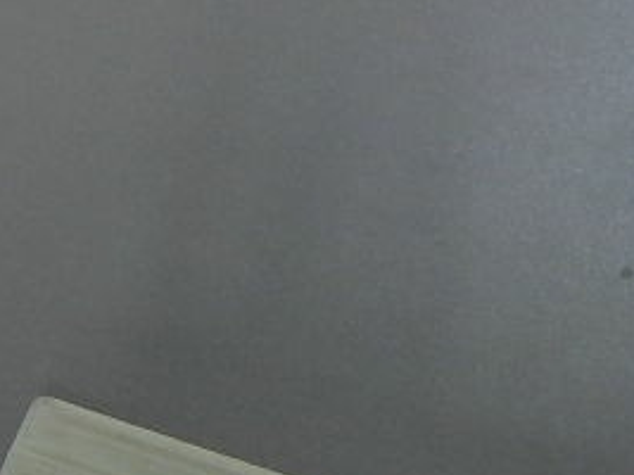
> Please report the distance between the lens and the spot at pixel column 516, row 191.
33.1 cm
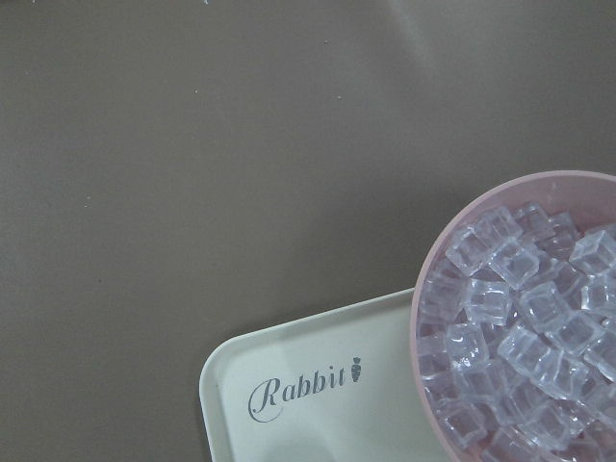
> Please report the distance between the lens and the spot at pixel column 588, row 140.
37.8 cm
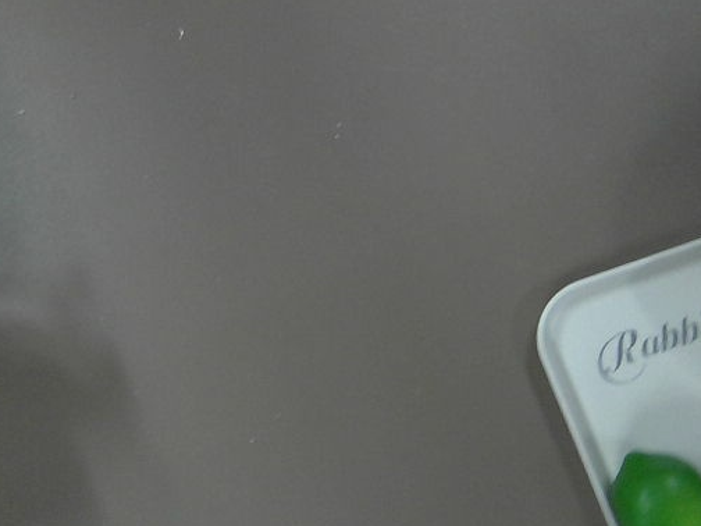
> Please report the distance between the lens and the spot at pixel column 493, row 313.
37.3 cm
